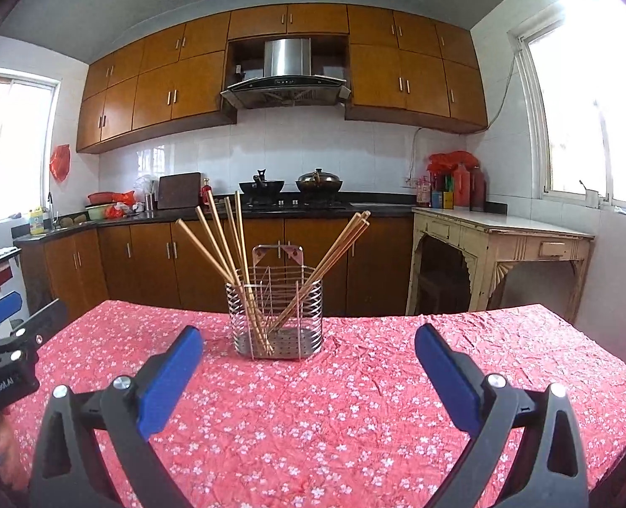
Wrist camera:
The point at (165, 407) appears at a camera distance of 0.07 metres.
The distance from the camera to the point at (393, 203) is 1.94 metres.
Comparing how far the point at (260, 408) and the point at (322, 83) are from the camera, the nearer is the point at (260, 408).
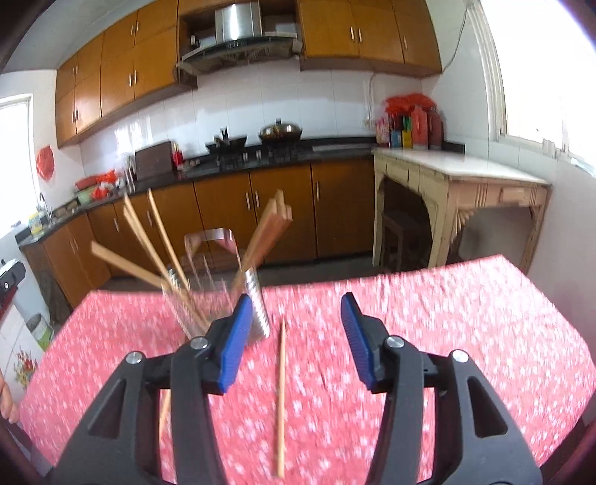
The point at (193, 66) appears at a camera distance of 1.14 metres.
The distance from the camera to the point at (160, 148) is 1.58 metres.
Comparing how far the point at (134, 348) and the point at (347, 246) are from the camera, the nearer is the point at (134, 348).
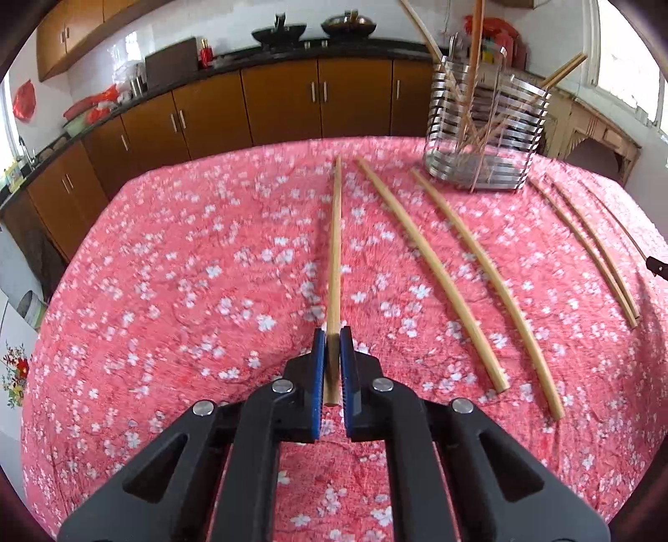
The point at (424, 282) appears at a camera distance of 0.16 metres.
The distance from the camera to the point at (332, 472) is 0.09 metres.
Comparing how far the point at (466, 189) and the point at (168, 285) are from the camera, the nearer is the point at (168, 285).
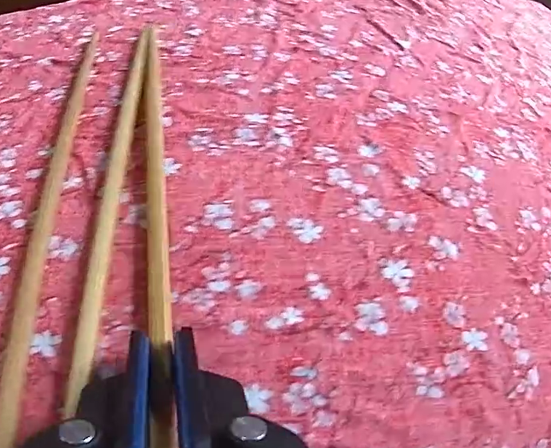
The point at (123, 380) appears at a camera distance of 0.09 metres.
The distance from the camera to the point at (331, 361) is 0.13 metres.
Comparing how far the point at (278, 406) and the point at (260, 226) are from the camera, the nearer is the point at (278, 406).
